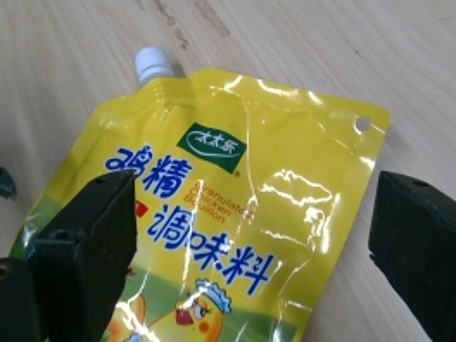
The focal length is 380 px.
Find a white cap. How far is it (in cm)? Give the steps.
Pixel: (152, 59)
Edges: (136, 68), (168, 59)
Apparent size = √((168 - 136)² + (68 - 59)²) = 33 px
Actual size ≈ 1.9 cm
Distance from the camera = focal length × actual size / apparent size = 380 × 1.9 / 33 = 21.9 cm
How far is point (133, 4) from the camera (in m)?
0.260
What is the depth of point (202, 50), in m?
0.234
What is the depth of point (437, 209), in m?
0.077
